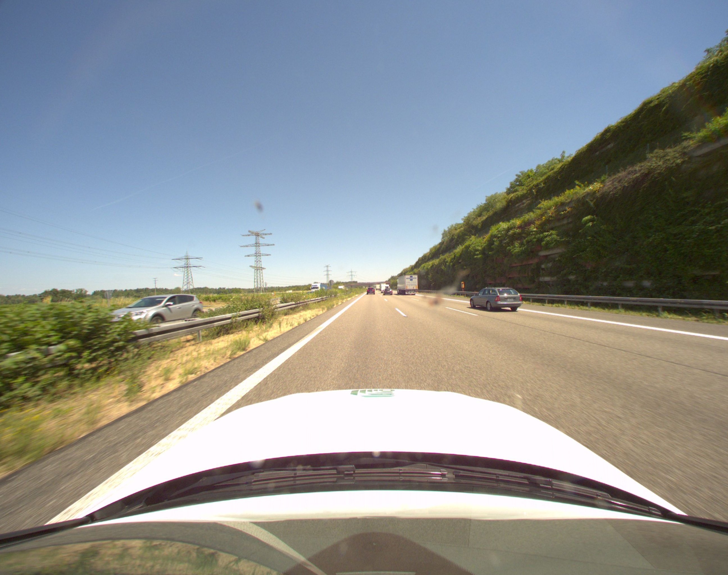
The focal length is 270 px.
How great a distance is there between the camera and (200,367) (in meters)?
5.29

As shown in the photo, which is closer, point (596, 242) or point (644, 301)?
point (644, 301)

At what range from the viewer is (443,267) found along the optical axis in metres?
60.7

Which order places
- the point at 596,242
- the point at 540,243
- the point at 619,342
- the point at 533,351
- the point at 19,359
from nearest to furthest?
the point at 19,359 → the point at 533,351 → the point at 619,342 → the point at 596,242 → the point at 540,243

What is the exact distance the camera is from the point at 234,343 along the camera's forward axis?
6.76 meters

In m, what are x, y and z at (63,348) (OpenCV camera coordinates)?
(-4.17, 0.84, 3.72)

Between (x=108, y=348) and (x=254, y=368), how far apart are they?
7.68 ft

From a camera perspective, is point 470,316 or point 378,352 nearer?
point 378,352

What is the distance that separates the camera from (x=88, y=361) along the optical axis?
4.54 m

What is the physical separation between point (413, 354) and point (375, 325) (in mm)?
5006

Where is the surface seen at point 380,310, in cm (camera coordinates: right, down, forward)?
(79, 166, 1863)

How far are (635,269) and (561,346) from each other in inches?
605

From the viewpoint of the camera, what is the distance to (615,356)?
5581 mm

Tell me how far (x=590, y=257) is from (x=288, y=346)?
22.3 metres

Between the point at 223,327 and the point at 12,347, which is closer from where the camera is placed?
the point at 12,347

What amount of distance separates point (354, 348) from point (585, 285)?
21.0 meters

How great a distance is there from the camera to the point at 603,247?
742 inches

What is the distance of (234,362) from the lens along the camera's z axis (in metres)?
5.78

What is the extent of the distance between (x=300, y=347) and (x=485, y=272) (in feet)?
119

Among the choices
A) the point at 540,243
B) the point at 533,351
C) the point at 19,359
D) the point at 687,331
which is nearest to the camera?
the point at 19,359

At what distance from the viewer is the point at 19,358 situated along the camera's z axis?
141 inches

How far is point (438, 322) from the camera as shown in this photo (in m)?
11.8

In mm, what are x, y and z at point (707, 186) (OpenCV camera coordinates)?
(16662, -4806, 13396)
